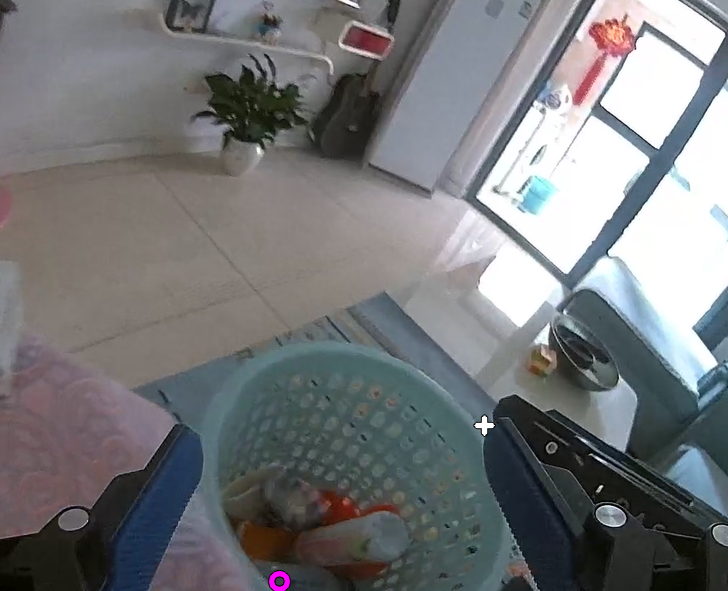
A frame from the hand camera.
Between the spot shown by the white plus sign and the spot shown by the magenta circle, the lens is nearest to the spot shown by the magenta circle.
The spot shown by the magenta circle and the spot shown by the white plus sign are 55 centimeters apart.
